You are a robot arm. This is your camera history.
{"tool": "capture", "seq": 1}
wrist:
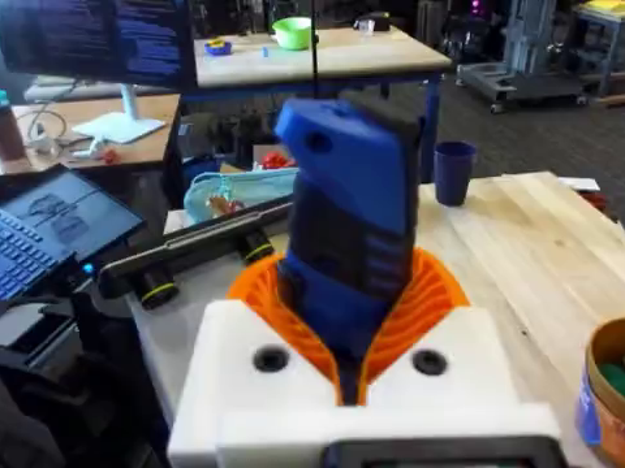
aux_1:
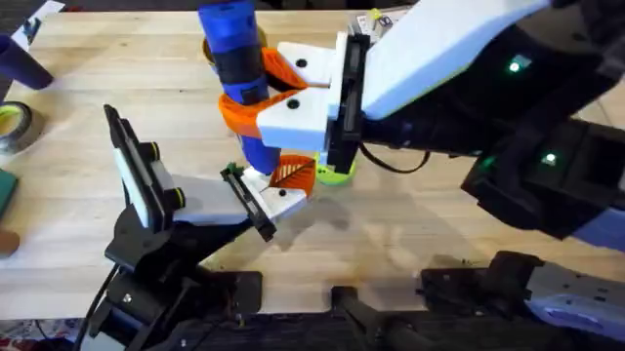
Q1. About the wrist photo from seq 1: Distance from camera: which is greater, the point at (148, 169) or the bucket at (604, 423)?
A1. The point at (148, 169)

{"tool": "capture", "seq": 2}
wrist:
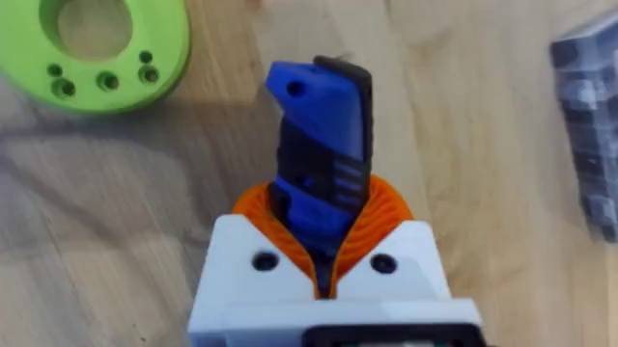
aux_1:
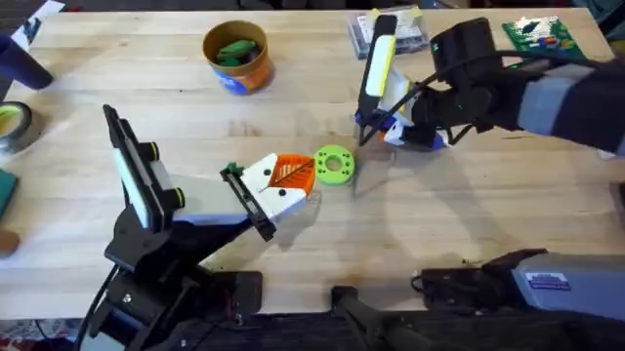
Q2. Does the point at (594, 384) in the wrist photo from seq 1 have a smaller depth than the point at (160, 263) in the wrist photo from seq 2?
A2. No

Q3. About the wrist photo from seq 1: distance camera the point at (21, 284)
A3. 726 millimetres

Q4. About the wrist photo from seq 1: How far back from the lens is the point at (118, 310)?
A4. 270 millimetres

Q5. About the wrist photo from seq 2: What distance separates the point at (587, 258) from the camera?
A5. 349 millimetres

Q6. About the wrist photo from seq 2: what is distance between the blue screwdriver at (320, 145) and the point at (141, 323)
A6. 169 millimetres

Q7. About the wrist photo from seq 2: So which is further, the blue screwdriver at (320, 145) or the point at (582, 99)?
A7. The point at (582, 99)

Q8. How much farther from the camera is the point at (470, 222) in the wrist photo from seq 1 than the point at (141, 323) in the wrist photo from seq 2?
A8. 615 millimetres

